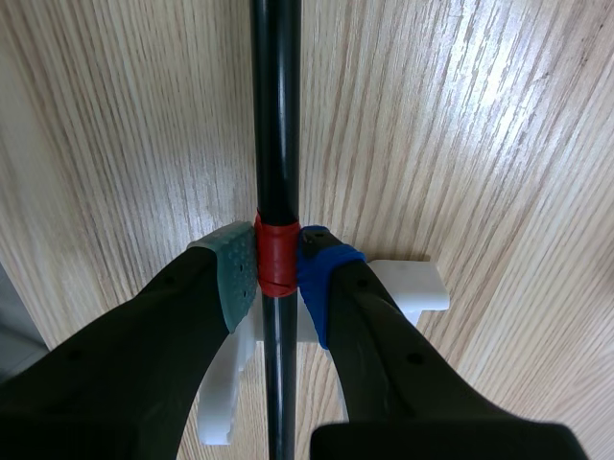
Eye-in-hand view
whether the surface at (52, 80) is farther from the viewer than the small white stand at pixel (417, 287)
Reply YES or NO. NO
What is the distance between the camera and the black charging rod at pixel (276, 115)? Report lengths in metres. 0.087 metres, roughly.
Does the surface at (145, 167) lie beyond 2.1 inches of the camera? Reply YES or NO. YES
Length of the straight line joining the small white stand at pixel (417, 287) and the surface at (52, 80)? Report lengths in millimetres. 133 millimetres
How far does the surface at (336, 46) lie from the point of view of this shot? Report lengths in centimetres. 10.4 centimetres, roughly.
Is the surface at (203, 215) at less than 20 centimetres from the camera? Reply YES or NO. YES
